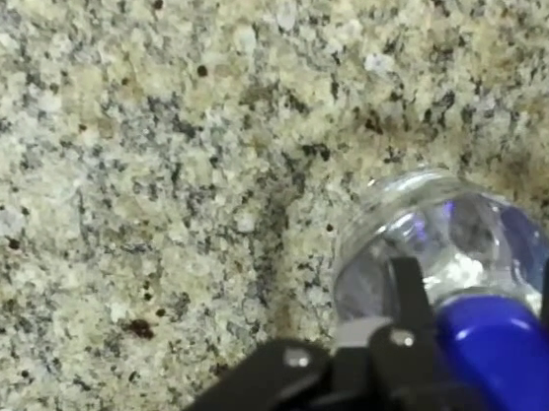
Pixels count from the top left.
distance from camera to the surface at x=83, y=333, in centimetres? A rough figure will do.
34cm
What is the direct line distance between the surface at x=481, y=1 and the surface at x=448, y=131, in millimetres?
57mm
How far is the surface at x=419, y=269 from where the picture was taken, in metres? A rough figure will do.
0.16m
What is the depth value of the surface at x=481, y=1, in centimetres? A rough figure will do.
31cm
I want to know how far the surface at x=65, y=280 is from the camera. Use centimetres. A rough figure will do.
34cm
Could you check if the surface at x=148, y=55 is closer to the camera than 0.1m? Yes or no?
no
